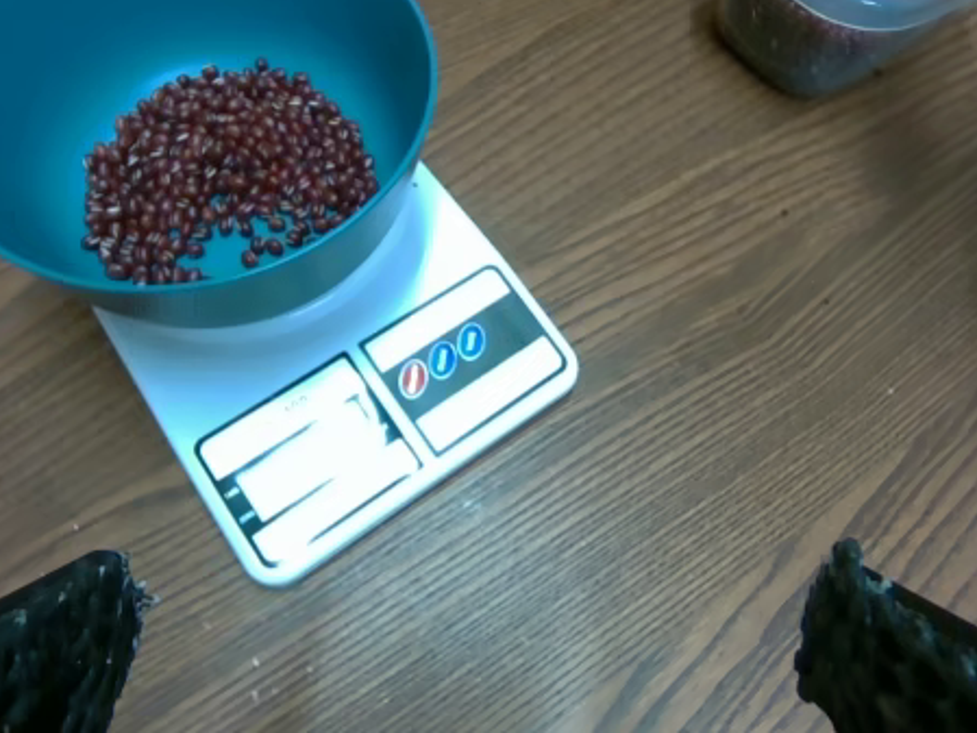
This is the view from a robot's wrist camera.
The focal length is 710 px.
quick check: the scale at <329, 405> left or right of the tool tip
Left
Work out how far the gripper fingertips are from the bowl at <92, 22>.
Around 28.8 centimeters
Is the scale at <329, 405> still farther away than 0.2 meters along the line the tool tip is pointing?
No
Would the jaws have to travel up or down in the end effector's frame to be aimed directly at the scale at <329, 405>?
Down
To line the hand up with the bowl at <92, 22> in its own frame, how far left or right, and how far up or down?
15.5 centimeters left; 6.4 centimeters up
